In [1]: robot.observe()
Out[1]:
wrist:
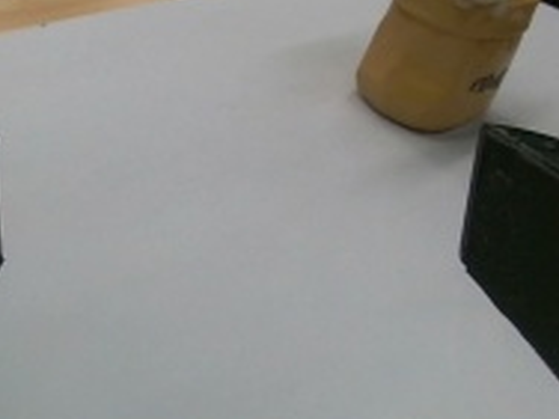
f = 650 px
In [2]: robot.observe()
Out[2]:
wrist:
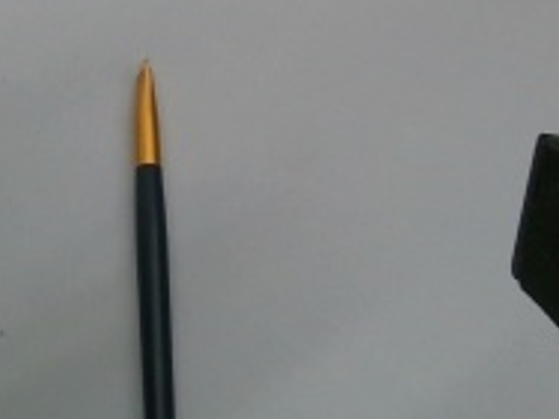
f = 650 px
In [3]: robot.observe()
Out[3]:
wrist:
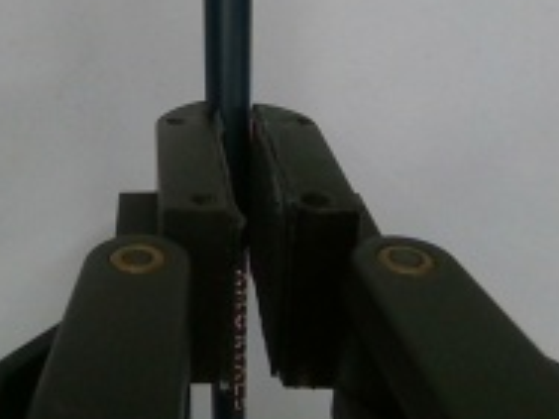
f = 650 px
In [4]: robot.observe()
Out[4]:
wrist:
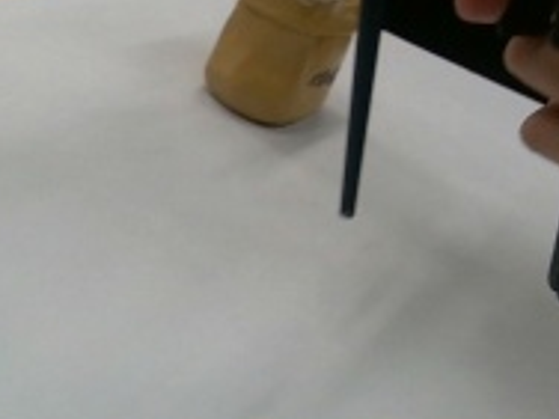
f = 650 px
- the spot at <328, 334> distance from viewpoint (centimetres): 26.2
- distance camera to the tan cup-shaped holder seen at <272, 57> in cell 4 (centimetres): 35.8
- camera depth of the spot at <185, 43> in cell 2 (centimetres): 20.9
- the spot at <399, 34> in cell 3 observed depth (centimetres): 15.5
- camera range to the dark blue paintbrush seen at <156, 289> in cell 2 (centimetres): 15.7
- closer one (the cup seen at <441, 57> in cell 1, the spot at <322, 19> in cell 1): cup seen at <441, 57> in cell 1
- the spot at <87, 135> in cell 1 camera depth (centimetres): 31.5
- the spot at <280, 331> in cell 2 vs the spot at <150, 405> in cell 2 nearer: spot at <150, 405> in cell 2
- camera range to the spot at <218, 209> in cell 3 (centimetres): 7.8
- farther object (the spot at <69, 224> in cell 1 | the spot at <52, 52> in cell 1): spot at <52, 52> in cell 1
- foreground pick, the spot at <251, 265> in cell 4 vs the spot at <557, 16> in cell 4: spot at <557, 16> in cell 4
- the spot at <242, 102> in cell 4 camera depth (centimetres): 37.2
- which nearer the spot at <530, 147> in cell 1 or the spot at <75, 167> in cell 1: spot at <530, 147> in cell 1
